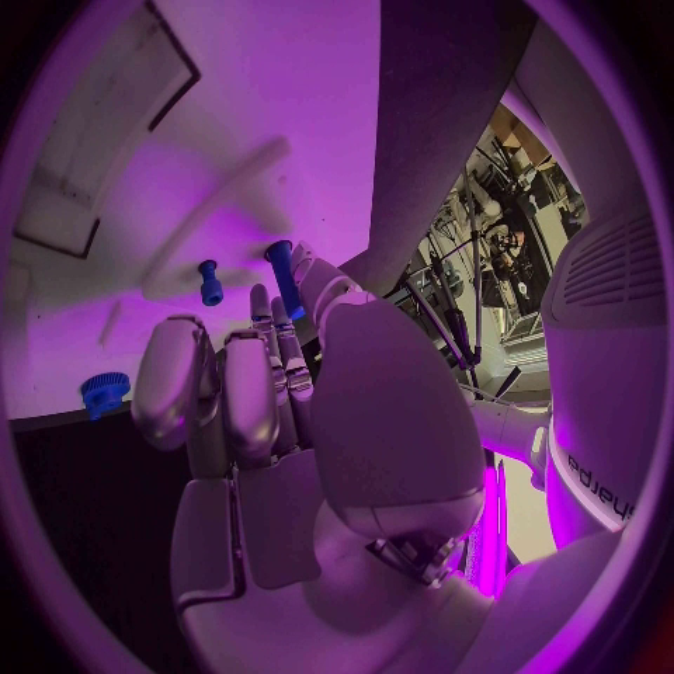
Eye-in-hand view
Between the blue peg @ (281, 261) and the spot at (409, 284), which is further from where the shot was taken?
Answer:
the spot at (409, 284)
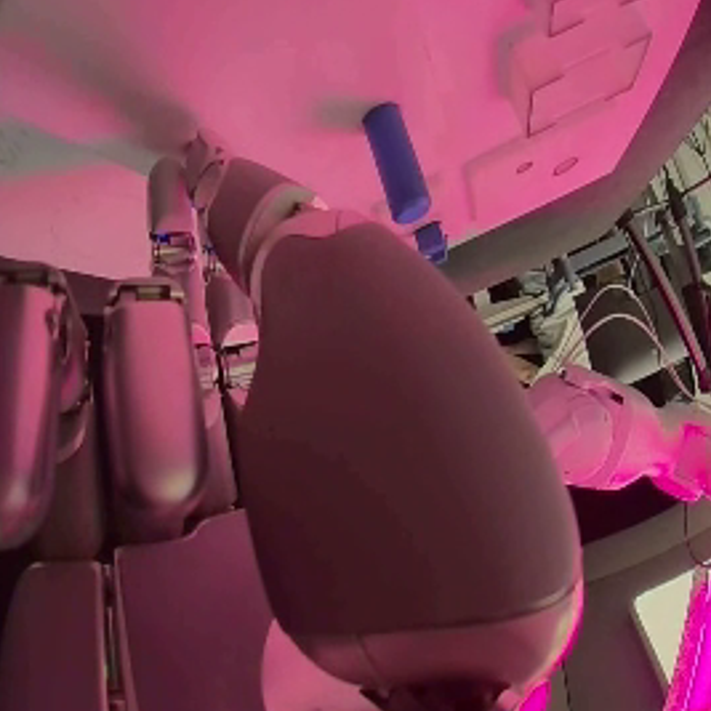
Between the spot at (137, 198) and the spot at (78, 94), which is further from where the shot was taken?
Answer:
the spot at (137, 198)
